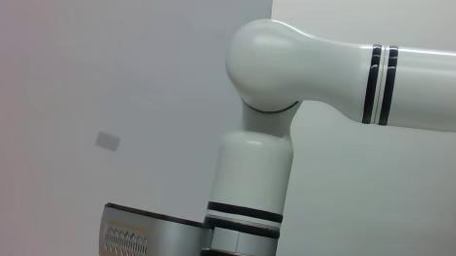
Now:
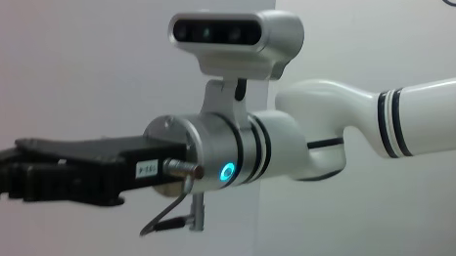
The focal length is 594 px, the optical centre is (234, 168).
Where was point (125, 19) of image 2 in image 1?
[124, 17]
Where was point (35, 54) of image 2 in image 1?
[36, 50]
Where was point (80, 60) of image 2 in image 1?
[80, 56]
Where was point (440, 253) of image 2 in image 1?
[436, 253]
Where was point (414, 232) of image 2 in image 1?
[410, 232]
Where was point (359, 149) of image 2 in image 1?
[357, 148]
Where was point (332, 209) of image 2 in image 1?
[329, 208]
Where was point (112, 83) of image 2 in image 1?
[110, 80]
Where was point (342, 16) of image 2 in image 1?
[342, 16]
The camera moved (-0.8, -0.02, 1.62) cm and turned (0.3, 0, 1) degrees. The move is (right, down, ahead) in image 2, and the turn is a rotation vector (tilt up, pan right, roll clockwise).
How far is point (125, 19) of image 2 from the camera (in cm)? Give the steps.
Match in image 1: (124, 17)
Lens distortion: small
With the camera's turn undone = (124, 17) rotated by (-0.3, 0, -1) degrees = (122, 22)
Parallax in x = 122 − 125 = -3 px, too small to triangulate
Estimated depth ≈ 76.9 cm
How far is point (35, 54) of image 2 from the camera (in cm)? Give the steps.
Match in image 1: (36, 50)
Lens distortion: small
With the camera's turn undone = (36, 50) rotated by (-0.3, 0, -1) degrees = (34, 57)
Parallax in y = 57 − 54 = 3 px, too small to triangulate
Estimated depth ≈ 77.7 cm
